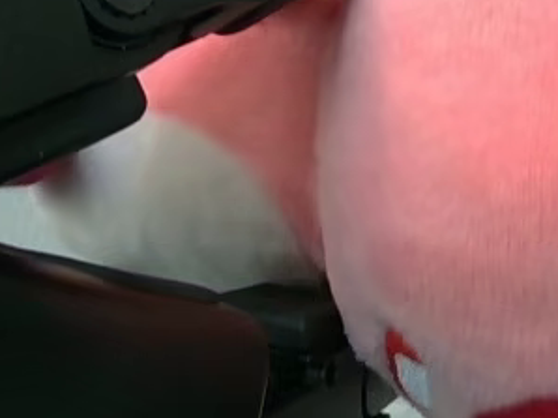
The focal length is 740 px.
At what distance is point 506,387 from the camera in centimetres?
9.3

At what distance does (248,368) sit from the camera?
0.085m

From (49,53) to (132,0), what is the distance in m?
0.011

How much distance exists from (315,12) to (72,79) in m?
0.044

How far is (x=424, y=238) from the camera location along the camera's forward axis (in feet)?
0.301

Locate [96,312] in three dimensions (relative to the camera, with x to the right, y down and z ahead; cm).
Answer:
(-1.8, 1.0, 7.4)

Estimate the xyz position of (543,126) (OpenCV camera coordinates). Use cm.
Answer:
(3.0, -0.9, 8.3)

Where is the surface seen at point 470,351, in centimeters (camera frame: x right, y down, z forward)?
(2.4, 1.8, 9.3)

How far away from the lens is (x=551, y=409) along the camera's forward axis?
92mm

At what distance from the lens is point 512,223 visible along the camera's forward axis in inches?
3.38

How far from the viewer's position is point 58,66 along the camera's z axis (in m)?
0.079

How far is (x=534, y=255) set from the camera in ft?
0.282

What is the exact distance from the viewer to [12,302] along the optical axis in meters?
0.067

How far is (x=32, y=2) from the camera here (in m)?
0.076
